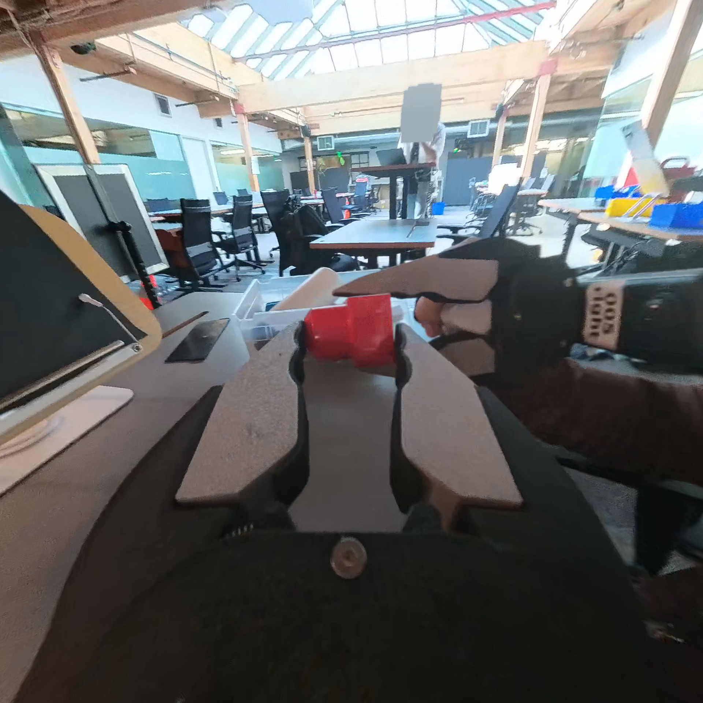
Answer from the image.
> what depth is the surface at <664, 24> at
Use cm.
Approx. 391.0 cm
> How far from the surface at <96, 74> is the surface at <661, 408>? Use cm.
Approx. 792.4 cm
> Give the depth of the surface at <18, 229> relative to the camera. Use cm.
Approx. 36.6 cm
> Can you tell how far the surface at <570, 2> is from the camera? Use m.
Approx. 4.217 m
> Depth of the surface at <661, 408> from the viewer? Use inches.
Approx. 12.3 in
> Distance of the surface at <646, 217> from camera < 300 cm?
Yes
